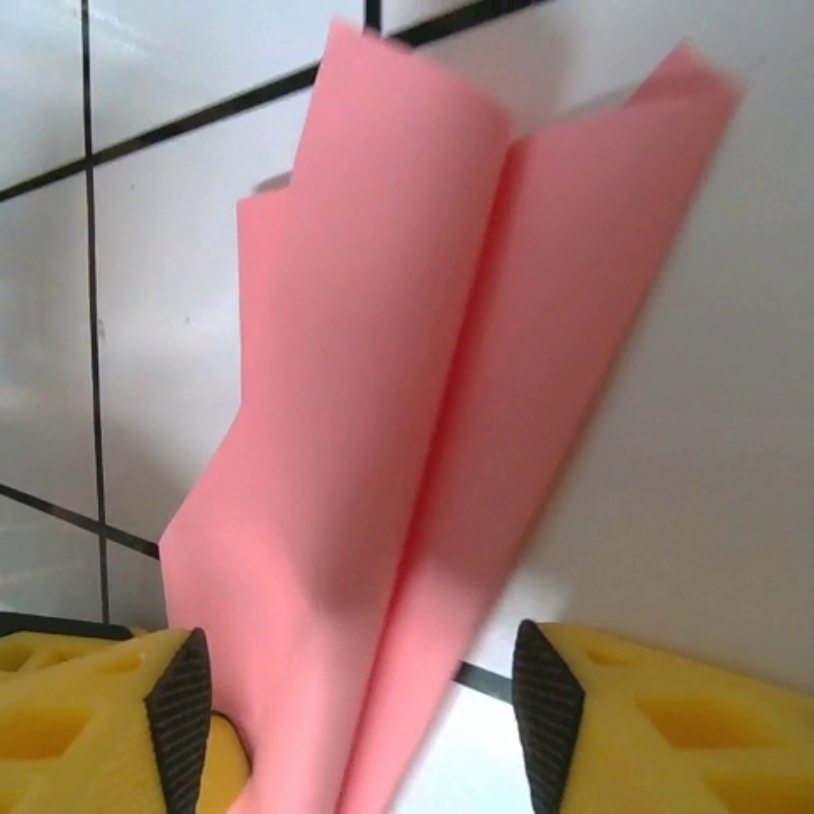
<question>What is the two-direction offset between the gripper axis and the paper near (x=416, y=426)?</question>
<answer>Right by 0.8 cm, up by 2.5 cm.</answer>
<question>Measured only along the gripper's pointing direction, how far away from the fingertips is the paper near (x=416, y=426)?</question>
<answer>2.4 cm.</answer>
